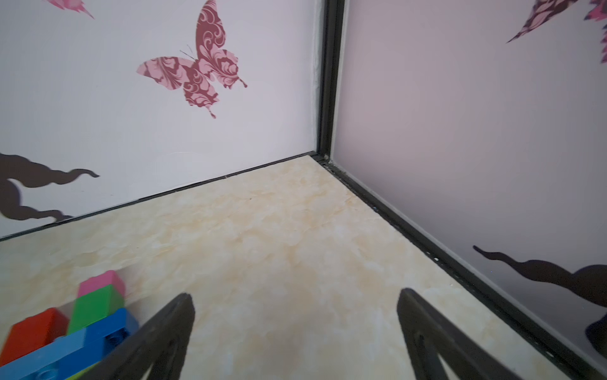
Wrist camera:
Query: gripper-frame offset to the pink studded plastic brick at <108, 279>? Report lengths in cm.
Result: Left 21.9 cm / down 11.6 cm / forward 11.0 cm.
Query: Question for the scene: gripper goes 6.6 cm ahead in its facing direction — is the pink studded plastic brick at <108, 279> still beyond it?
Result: Yep.
